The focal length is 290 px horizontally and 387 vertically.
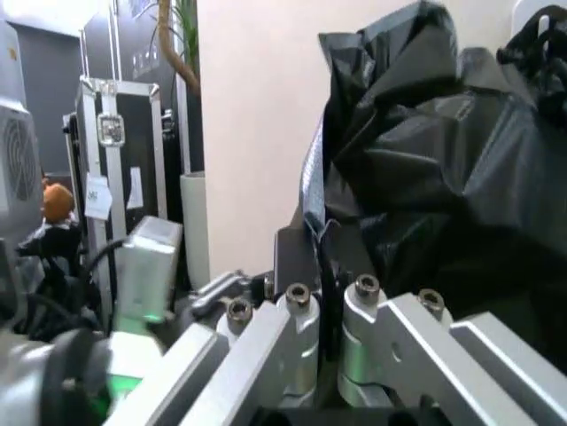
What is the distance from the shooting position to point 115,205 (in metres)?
0.961

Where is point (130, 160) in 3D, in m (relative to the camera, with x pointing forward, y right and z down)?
(0.977, -0.516, -0.142)

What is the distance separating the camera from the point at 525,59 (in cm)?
24.6

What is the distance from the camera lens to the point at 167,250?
0.174 metres

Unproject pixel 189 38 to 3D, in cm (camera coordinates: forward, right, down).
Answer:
(106.6, -34.4, -49.5)

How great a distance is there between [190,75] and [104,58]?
3.806 ft

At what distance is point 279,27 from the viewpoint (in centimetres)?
48.7

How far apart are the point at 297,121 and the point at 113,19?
1.745 meters

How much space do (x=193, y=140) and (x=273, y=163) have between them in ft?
2.984

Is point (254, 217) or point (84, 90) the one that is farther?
point (84, 90)

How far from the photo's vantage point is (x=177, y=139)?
133.2 centimetres

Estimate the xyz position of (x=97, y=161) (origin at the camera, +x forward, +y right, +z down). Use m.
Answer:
(0.921, -0.597, -0.130)

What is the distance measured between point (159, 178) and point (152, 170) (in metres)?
0.032

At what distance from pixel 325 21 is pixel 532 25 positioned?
25.1 centimetres

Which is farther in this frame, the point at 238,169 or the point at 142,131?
the point at 142,131

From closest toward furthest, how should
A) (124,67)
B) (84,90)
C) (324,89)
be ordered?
(324,89) → (84,90) → (124,67)

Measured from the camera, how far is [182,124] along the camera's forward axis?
1310 millimetres

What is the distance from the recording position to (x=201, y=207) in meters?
1.012

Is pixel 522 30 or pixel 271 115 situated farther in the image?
pixel 271 115

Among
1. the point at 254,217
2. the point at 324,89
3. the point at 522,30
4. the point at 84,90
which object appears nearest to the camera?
the point at 522,30

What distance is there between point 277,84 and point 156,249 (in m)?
0.386

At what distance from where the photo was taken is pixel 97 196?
0.915m

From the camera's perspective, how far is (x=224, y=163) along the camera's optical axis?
63.3 cm
